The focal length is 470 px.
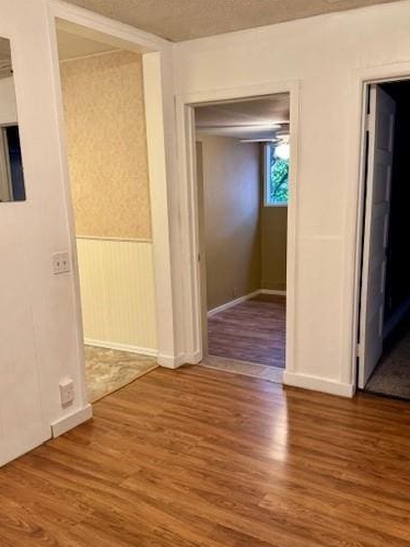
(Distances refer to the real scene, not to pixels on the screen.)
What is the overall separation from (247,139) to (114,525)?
5.52 meters

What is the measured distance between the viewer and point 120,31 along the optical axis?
313 cm

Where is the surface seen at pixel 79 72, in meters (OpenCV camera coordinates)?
(-1.05, -1.67, 4.05)

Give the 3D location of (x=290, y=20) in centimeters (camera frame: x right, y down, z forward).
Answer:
(55, -161, 307)

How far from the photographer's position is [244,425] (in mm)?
2914

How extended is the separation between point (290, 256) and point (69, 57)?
2502 mm

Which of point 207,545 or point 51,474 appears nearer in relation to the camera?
point 207,545

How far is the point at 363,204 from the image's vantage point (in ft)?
10.2

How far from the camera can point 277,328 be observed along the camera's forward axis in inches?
202

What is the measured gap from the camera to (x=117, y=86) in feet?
12.7

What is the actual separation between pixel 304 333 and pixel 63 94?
2.85 m

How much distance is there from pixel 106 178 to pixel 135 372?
165 centimetres

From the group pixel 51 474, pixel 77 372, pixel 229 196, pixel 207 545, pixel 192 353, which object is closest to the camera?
pixel 207 545

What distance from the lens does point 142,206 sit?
3.92 m

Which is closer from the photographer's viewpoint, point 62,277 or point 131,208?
point 62,277

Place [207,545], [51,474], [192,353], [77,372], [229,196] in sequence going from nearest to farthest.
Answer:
[207,545] < [51,474] < [77,372] < [192,353] < [229,196]

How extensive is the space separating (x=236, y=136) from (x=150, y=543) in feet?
17.3

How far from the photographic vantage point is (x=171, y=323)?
12.5ft

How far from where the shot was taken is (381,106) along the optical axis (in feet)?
10.2

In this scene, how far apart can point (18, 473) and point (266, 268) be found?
200 inches

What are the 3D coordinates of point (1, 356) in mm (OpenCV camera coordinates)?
(-1080, 440, 2511)

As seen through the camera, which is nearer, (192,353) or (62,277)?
(62,277)

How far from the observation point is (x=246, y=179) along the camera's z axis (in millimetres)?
6658
